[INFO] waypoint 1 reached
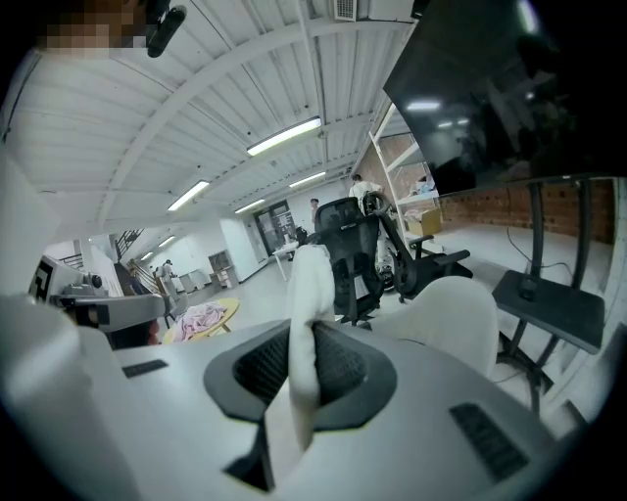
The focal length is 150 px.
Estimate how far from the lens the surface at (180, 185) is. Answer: 2.40 m
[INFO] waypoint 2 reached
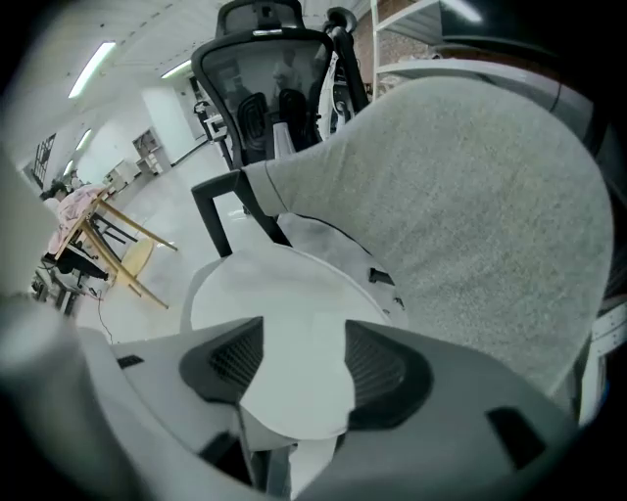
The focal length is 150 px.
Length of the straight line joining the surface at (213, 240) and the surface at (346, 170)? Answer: 0.32 m
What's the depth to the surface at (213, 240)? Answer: 0.32 m
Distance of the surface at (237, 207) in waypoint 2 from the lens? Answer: 1.24 m
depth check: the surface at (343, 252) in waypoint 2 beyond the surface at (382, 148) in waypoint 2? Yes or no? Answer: yes
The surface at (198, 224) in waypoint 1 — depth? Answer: 4.27 m
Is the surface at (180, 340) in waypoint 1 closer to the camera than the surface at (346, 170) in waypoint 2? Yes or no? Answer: no
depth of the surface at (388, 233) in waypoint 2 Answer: 0.20 m
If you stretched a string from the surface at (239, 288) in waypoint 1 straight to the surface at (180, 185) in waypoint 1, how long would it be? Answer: 3.15 m
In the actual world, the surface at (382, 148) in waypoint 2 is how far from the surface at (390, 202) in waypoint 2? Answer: 0.07 m
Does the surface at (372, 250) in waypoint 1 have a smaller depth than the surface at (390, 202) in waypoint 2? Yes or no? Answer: no
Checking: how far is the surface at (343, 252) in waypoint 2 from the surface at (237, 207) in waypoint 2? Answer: 1.00 m
